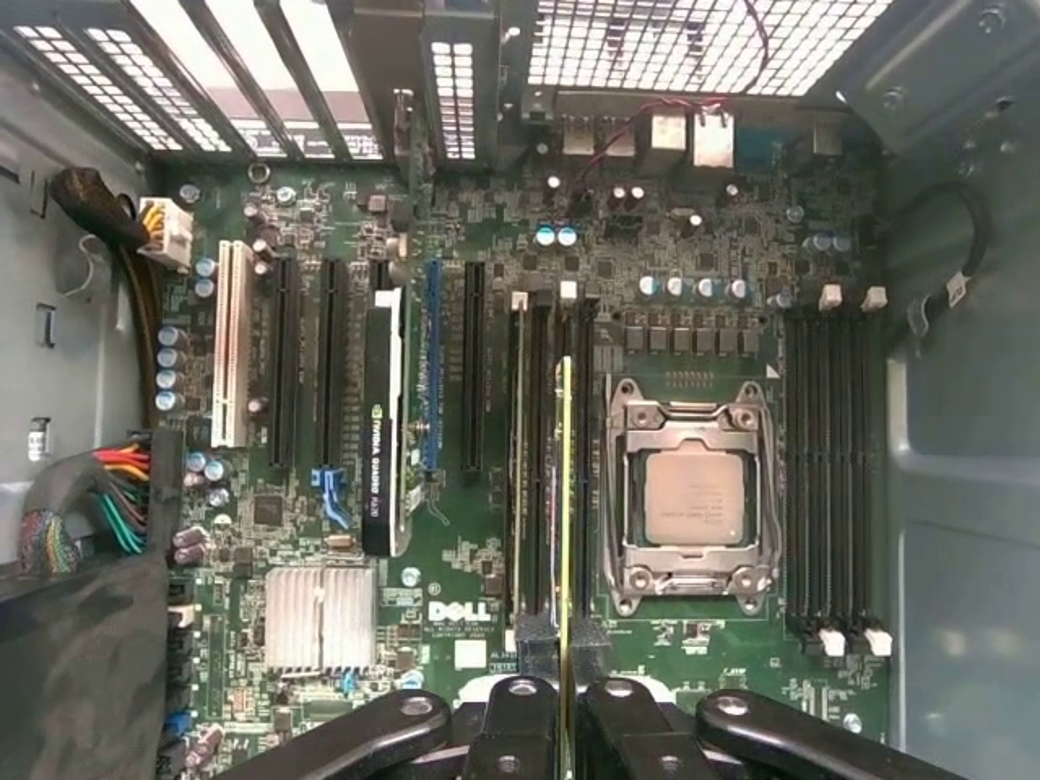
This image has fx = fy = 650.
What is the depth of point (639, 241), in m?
0.289
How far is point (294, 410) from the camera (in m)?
0.275
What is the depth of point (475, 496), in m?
0.280
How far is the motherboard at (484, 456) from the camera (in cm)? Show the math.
True span ≈ 30.1 cm
Opposite edges: (186, 472), (876, 437)
Apparent span = sqrt((876 - 186)^2 + (472 - 437)^2) = 691 px
Distance from the camera = focal length * true span / apparent span = 650 * 30.1 / 691 = 28.3 cm
